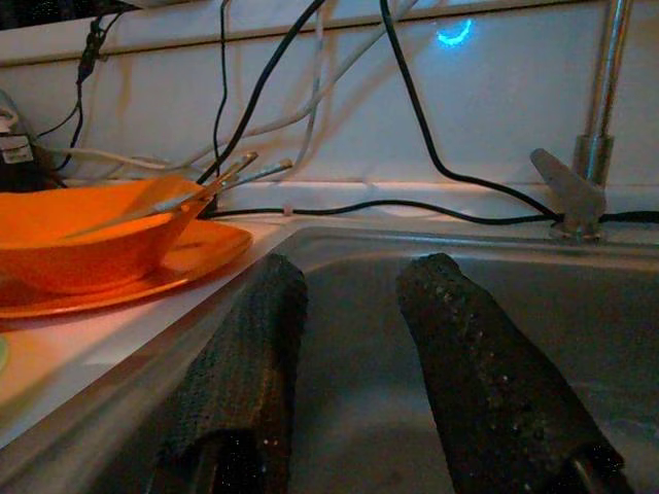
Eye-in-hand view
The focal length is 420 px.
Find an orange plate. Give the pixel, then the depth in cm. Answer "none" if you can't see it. (211, 252), 33.7cm
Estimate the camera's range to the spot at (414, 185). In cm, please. The camera is 42.9cm from the spot at (414, 185).
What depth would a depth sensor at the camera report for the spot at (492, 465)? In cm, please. 6.1cm from the camera.
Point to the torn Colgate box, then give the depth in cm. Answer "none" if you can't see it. none
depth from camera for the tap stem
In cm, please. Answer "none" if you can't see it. 31.2cm or so.
